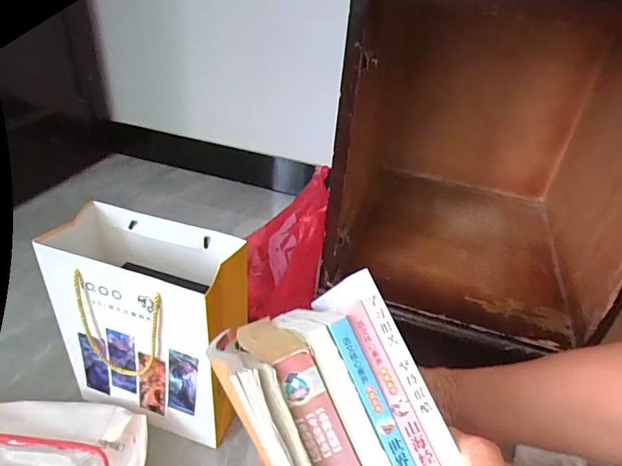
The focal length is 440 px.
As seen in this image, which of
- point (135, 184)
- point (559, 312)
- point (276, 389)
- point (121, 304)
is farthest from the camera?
point (135, 184)

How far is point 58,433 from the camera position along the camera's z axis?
54.8cm

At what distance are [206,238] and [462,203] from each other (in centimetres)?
58.4

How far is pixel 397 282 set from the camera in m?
0.665

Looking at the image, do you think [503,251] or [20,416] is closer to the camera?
[20,416]

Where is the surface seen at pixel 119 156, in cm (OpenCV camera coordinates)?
(-52.8, -21.1, 122.0)

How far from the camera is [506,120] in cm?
89.5

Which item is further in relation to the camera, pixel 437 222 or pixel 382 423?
pixel 437 222

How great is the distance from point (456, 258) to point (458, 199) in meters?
0.209

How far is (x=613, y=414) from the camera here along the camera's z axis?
0.312 m

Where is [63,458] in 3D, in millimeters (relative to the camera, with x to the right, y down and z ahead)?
(-275, 250, 492)

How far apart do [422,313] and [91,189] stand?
0.872 meters

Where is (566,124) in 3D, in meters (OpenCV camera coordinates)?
(0.547, -0.234, 0.948)

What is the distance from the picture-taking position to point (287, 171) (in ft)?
3.609

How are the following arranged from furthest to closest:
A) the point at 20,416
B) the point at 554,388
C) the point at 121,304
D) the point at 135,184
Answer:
the point at 135,184 > the point at 20,416 > the point at 121,304 > the point at 554,388

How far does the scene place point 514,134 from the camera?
93.2 cm

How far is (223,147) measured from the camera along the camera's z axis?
1.139m

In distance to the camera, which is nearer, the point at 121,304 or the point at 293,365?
the point at 293,365

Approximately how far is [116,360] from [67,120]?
2.609ft

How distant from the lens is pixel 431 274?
2.311ft

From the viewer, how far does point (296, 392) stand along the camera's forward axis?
0.222 meters

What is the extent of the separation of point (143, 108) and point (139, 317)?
0.768m

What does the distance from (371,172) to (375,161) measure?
0.034 metres
